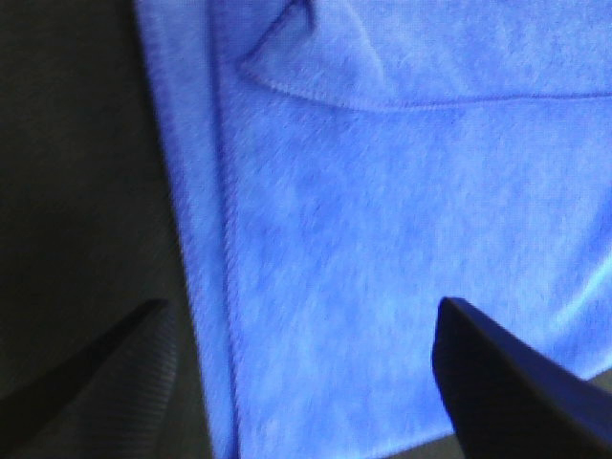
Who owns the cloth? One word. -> Unknown
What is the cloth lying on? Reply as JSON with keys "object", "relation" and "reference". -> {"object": "blue cloth", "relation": "on", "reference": "dark surface"}
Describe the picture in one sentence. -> A blue cloth with folded edges lies on a dark surface, with two dark gripper fingers visible at the bottom.
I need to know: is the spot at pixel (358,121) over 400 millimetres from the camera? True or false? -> False
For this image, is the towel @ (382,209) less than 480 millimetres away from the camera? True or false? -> True
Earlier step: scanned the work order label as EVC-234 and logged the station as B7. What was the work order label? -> The work order label was EVC-234.
